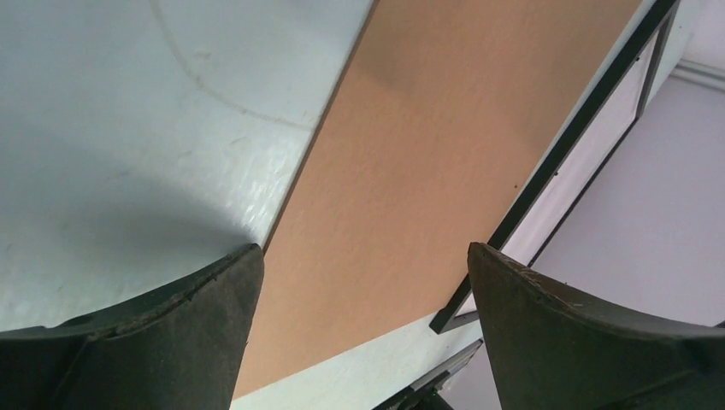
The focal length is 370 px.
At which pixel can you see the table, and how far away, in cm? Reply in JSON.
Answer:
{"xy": [153, 146], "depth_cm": 9.9}

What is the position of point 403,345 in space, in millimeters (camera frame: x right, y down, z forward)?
(44, 154, 405)

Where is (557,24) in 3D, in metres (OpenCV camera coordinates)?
(0.125, -0.118, 0.236)

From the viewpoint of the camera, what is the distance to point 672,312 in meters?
0.720

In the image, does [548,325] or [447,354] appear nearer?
[548,325]

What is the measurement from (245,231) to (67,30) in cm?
8.2

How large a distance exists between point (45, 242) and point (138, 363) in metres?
0.047

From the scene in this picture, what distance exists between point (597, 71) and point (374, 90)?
316 millimetres

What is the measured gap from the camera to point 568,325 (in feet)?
0.249

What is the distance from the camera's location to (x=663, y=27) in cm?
41.7

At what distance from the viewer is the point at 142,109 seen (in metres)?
0.092

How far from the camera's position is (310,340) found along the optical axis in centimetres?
23.3

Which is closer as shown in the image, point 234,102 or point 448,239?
point 234,102

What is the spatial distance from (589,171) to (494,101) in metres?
0.517

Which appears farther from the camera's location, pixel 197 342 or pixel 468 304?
pixel 468 304

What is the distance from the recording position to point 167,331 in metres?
0.083

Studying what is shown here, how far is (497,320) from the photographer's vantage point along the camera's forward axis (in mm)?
116

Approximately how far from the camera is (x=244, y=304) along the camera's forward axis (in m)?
0.134
